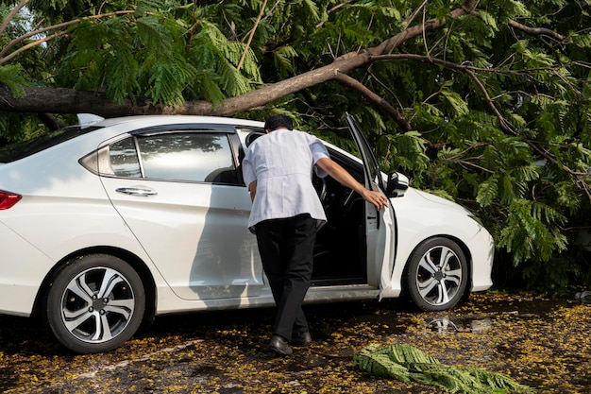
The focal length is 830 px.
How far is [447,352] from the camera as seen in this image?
582cm

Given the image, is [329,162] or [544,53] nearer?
[329,162]

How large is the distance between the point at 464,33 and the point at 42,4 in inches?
182

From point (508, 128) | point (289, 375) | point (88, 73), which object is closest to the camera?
point (289, 375)

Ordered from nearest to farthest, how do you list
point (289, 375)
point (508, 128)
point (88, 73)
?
point (289, 375) < point (88, 73) < point (508, 128)

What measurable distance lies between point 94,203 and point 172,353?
1189 mm

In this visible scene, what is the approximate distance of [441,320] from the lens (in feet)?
22.6

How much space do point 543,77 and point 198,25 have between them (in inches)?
152

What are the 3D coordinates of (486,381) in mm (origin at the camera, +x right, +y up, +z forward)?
(1155, -1112, 4984)

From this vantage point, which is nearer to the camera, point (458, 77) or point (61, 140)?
point (61, 140)

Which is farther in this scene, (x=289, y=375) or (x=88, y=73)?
(x=88, y=73)

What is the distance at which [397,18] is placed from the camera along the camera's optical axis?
847 cm

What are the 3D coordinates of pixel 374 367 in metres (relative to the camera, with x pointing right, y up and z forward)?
(0.50, -1.08, 5.23)

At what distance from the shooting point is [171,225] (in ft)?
19.3

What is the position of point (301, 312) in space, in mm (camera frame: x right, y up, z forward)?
(44, -826, 5914)

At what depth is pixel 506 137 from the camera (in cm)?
834

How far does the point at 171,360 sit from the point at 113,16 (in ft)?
10.6

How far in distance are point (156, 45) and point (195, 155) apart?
1052mm

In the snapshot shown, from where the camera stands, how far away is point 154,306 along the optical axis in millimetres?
5938

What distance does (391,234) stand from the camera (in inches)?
254

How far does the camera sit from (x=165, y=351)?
19.4ft

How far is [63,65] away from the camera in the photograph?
752 cm

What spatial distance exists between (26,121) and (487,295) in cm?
498
